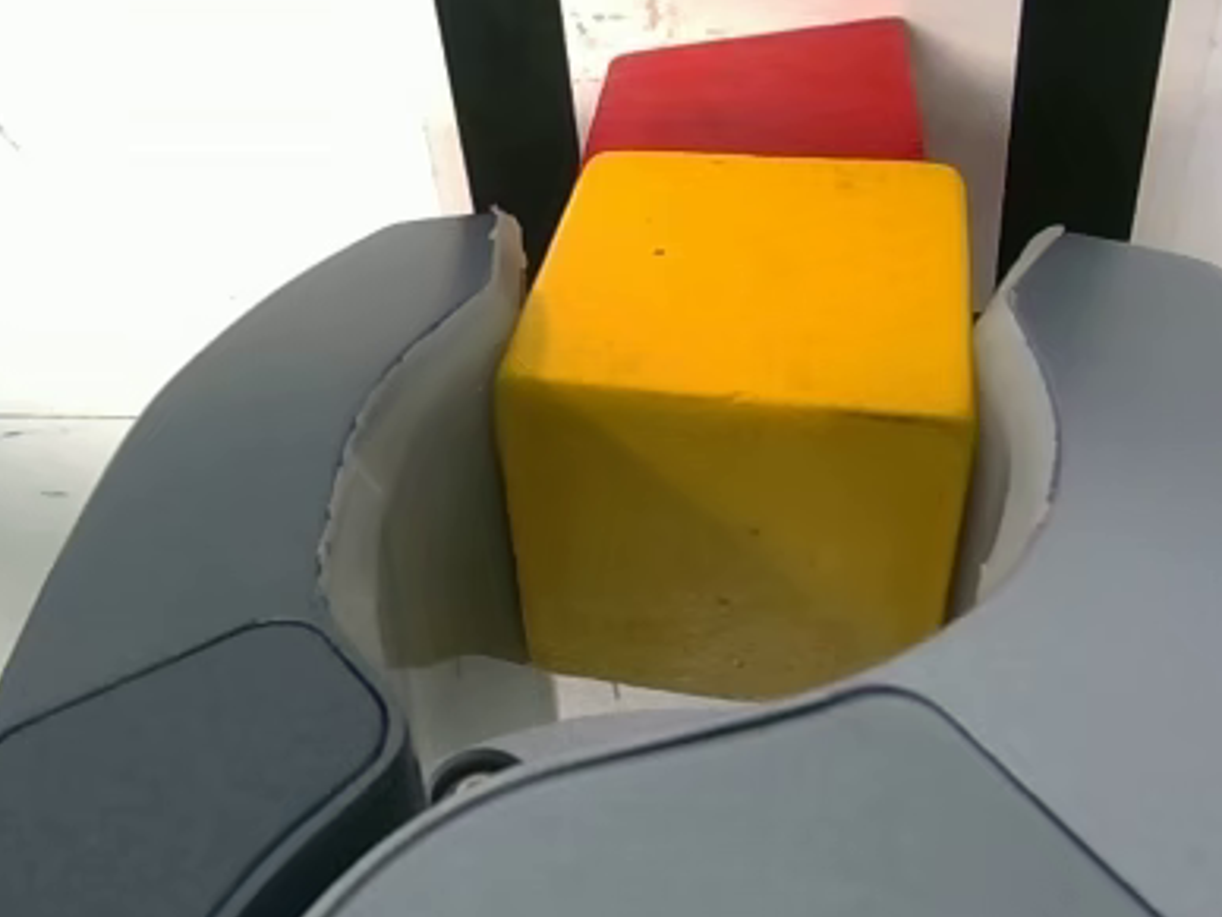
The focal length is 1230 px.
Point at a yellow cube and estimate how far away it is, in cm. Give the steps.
Position in the image: (738, 363)
Edge pixels: (498, 416), (970, 434)
Size in the image = sqrt((970 - 498)^2 + (434 - 416)^2) = 472 px
Real size: about 3.8 cm
Distance = focal length * real size / size in the image = 1230 * 3.8 / 472 = 9.9 cm
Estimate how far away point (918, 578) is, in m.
0.10
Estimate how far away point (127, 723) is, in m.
0.07
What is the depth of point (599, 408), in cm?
10.3
